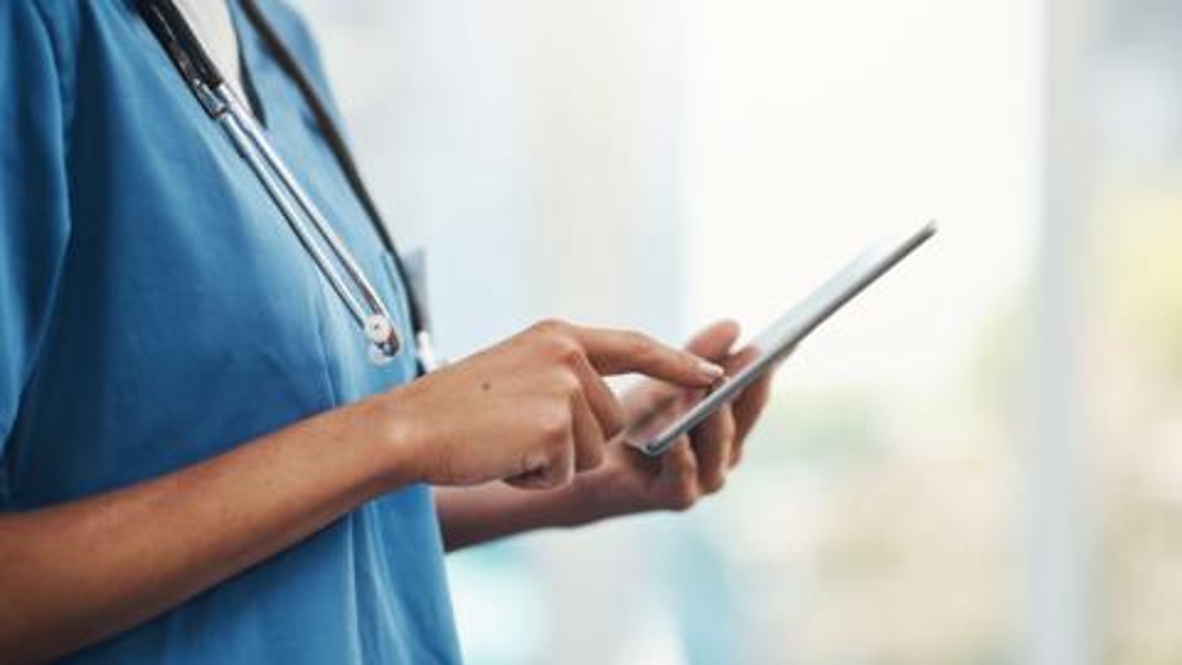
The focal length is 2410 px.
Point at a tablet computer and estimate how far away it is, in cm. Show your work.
Location: (774, 343)
Opposite edges: (639, 449), (934, 222)
Apparent size = sqrt((934 - 639)^2 + (449 - 222)^2) = 372 px
Physical size ≈ 20.0 cm
Depth = focal length * physical size / apparent size = 2410 * 20.0 / 372 = 129.6 cm
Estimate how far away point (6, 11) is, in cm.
108.6
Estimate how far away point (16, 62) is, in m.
1.09
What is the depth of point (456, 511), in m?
1.46
